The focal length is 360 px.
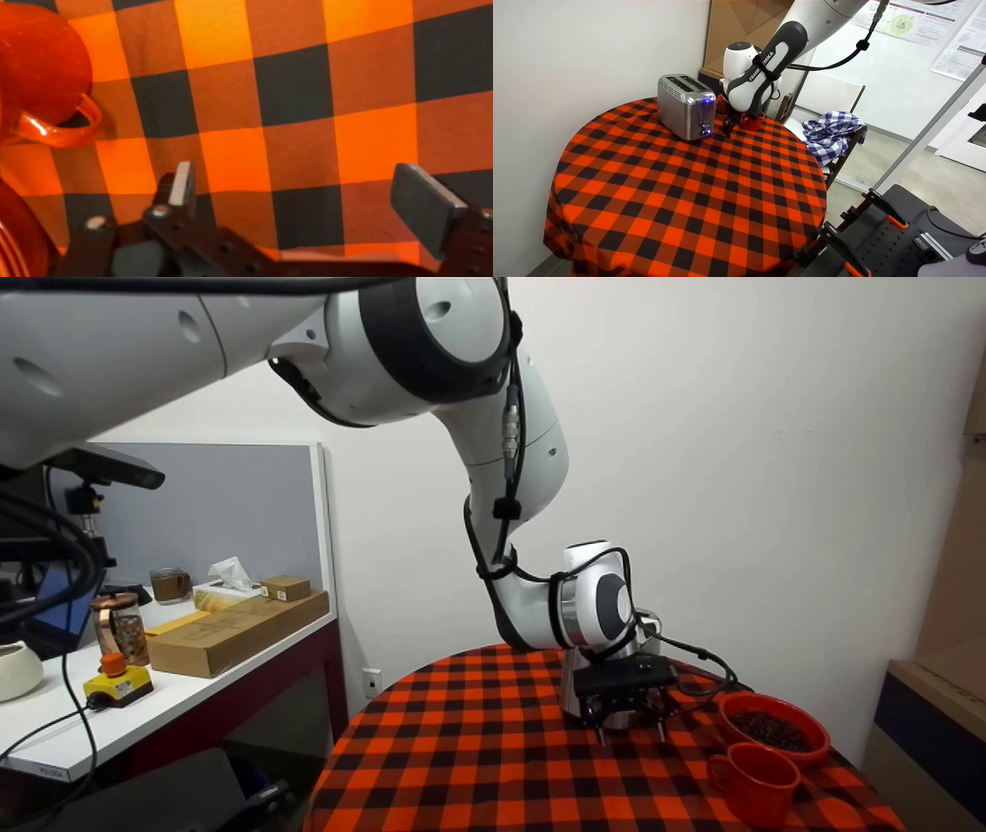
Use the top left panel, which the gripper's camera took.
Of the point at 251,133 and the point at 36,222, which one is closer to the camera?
the point at 251,133

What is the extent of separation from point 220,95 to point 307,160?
65mm

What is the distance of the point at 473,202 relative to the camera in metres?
0.20

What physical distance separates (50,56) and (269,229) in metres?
0.17

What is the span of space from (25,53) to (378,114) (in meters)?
0.19

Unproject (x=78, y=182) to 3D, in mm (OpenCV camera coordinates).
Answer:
(-127, 33, 265)

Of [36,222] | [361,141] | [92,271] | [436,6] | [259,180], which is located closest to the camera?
[92,271]

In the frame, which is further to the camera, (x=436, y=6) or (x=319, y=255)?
(x=319, y=255)

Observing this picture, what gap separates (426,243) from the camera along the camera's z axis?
0.14 meters

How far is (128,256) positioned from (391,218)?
16.2cm

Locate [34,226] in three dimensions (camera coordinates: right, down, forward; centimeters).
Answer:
(-15.5, 6.4, 25.4)

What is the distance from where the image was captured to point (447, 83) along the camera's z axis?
7.32 inches

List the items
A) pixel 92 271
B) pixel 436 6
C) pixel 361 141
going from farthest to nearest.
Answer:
pixel 361 141, pixel 436 6, pixel 92 271

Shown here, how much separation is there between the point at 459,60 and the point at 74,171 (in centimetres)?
25.5

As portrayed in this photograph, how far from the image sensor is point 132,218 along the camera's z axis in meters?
0.26

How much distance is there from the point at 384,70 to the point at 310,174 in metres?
0.07

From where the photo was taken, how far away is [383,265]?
0.10 m

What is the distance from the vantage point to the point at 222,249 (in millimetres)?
92

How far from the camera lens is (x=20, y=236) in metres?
0.23

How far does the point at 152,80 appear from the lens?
0.23 meters

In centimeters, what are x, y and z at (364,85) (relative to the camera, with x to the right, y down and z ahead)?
(6.3, -2.9, 19.6)

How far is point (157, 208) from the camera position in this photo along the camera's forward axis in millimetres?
115
